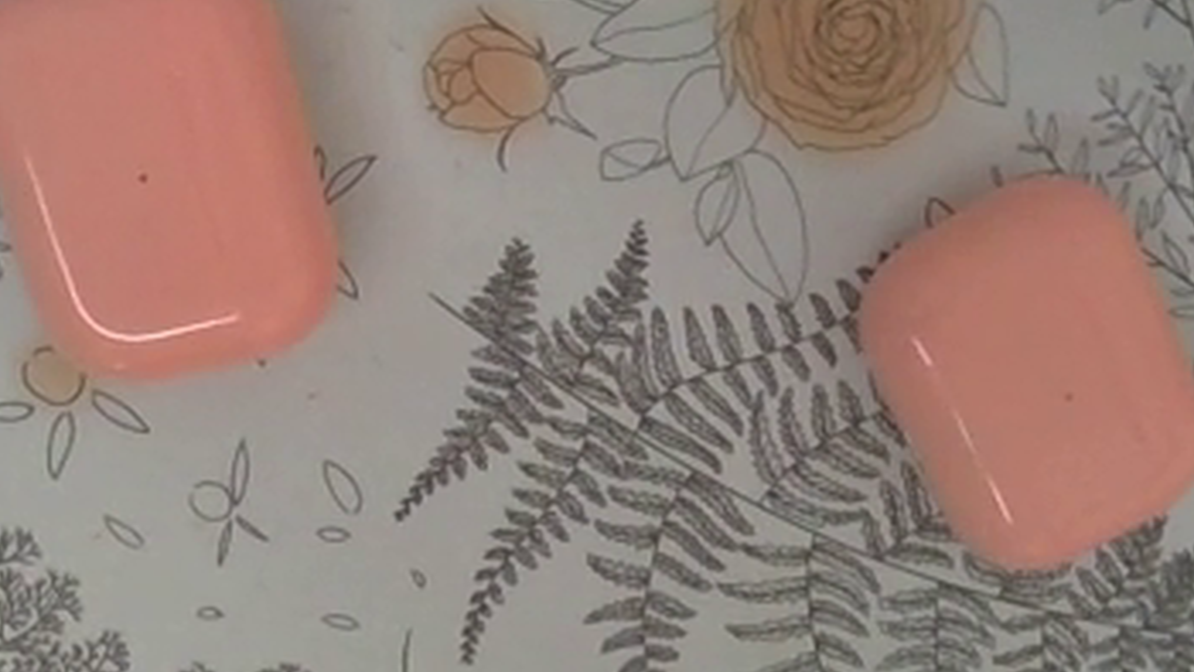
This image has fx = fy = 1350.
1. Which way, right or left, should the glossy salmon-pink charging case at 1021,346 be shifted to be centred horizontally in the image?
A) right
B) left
B
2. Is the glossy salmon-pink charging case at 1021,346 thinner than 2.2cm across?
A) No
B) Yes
A
